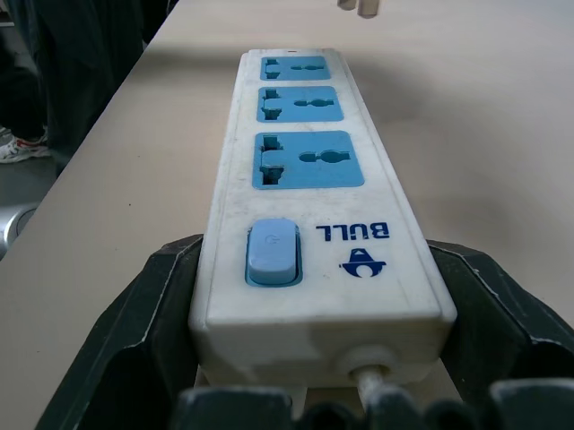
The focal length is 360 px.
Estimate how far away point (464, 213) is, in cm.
13.9
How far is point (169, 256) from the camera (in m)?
0.074
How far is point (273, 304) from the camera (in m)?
0.068
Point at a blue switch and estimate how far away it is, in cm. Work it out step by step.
Pixel: (272, 248)
Edge pixels: (247, 252), (297, 252)
Size in the image = 297 - 247 = 50 px
Actual size ≈ 1.0 cm
Depth = focal length * actual size / size in the image = 360 * 1.0 / 50 = 7.2 cm
